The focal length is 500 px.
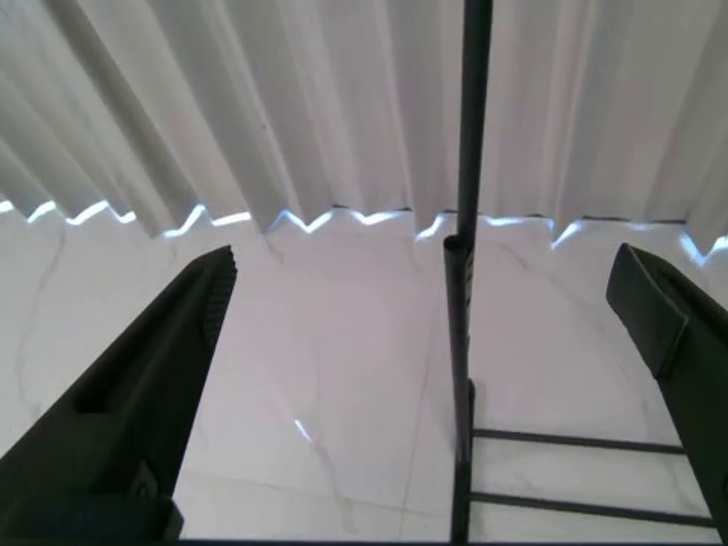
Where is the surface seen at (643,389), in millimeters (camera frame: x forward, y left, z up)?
(1131, -656, -273)

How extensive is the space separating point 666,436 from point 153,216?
1.557 m

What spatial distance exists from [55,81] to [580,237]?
1483mm

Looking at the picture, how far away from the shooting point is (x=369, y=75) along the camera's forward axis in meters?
1.165

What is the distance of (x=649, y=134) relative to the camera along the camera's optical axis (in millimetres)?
1173

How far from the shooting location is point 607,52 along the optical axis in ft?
3.332

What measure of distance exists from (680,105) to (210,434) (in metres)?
1.347

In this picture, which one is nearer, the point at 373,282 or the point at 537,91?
the point at 537,91

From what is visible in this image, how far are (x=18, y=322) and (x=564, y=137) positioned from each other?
1.647 m

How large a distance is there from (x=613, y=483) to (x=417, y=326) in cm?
57.5

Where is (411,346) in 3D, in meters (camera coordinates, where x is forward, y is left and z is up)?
(1.293, -0.126, -0.193)

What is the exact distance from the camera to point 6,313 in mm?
1559

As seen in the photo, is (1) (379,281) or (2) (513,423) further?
(1) (379,281)

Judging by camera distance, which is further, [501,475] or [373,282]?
[373,282]

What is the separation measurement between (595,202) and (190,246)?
1.240 meters

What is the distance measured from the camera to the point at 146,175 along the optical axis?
149.3 cm

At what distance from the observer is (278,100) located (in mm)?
1279

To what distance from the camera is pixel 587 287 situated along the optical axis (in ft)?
4.330

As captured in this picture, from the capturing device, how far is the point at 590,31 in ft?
3.172

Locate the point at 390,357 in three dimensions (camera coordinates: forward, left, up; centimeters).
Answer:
(128.3, -7.0, -21.8)

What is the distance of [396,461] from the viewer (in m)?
1.117
